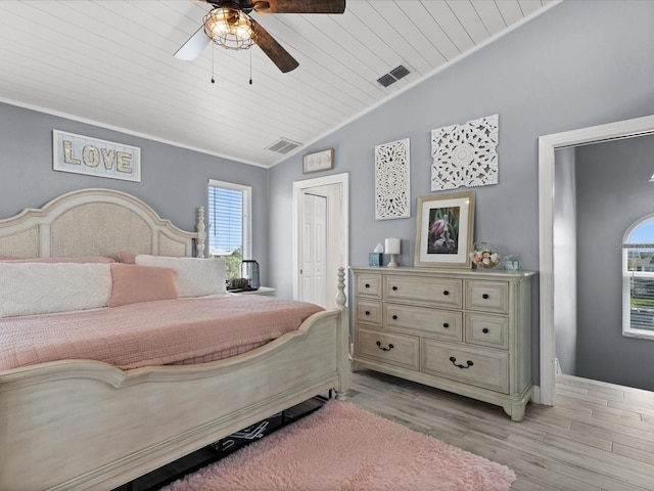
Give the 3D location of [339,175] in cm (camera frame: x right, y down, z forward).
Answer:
(15, -81, 409)

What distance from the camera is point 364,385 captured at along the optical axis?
3078mm

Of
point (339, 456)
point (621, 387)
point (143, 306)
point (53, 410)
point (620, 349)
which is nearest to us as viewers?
point (53, 410)

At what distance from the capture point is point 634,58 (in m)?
2.43

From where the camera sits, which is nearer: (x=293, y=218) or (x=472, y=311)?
(x=472, y=311)

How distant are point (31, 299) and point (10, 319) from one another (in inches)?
7.0

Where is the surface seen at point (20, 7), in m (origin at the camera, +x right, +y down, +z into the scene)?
(-1.80, -1.40, 2.08)

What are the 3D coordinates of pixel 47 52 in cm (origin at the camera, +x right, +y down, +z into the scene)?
(-192, -132, 243)

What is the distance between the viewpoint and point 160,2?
217 cm

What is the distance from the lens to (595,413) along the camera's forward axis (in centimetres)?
255

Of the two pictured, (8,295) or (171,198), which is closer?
(8,295)

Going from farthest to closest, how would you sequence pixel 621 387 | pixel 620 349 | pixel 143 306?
pixel 620 349
pixel 621 387
pixel 143 306

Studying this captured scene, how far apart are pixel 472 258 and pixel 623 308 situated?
87.4 inches

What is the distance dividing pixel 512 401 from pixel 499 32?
288 centimetres

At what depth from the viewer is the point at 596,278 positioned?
3932 mm

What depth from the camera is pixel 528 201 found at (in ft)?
9.25

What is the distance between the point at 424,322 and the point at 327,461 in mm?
1367

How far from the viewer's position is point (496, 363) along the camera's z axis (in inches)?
100

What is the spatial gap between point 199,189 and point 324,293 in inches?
91.9

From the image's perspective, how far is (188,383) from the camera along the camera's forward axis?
5.75ft

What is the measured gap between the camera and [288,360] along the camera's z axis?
2.27 meters

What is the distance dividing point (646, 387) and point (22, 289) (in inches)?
218

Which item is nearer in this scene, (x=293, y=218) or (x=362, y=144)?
(x=362, y=144)
